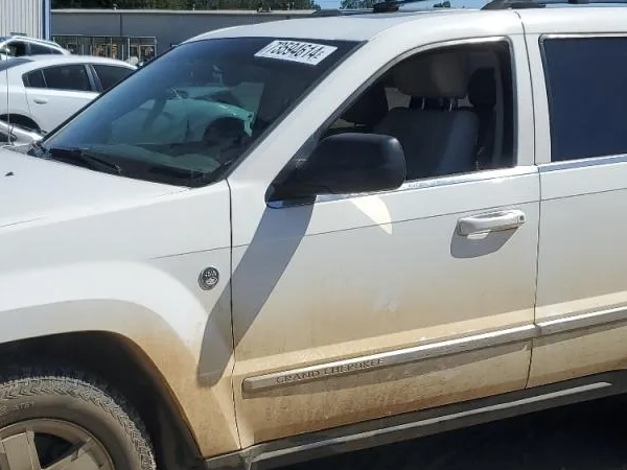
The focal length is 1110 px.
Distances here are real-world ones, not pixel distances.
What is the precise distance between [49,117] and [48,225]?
1075 centimetres

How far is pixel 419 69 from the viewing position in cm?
416

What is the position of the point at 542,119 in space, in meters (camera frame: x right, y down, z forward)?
(0.86, -0.43, 4.28)

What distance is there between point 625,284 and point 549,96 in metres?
0.81

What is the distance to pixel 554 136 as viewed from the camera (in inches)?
169

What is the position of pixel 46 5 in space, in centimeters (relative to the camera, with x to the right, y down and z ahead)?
(-1065, -911, 4443)

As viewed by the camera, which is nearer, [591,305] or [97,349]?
[97,349]

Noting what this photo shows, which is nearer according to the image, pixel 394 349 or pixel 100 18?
pixel 394 349

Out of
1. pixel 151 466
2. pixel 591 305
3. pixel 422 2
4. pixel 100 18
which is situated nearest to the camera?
pixel 151 466

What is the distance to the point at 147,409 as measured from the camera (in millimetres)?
3594

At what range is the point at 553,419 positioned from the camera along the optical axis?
553 cm

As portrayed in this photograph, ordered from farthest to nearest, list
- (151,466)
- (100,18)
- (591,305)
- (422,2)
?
(100,18)
(422,2)
(591,305)
(151,466)

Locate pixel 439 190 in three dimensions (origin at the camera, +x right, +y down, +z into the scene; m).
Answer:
(0.44, -0.15, 3.96)

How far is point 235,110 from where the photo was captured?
13.2 ft

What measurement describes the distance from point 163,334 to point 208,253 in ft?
0.99

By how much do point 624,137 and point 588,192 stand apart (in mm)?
362

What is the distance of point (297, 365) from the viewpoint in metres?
3.67

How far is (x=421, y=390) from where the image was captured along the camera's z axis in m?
4.00

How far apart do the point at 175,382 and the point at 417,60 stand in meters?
1.54

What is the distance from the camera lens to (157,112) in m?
4.28

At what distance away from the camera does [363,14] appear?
15.3 ft

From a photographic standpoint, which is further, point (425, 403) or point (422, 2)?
point (422, 2)

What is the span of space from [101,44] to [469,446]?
42.2 meters
